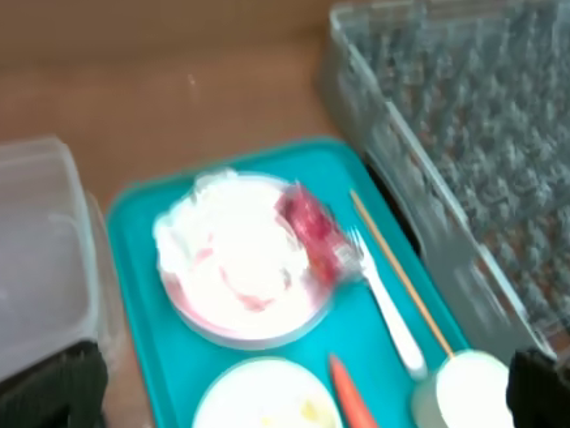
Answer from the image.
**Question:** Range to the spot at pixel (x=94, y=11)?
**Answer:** approximately 527 mm

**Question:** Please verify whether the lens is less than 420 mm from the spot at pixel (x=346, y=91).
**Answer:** no

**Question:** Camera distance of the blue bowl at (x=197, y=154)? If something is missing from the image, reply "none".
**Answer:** none

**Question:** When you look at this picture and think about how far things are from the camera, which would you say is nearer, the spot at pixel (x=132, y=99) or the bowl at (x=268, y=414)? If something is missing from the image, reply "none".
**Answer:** the bowl at (x=268, y=414)

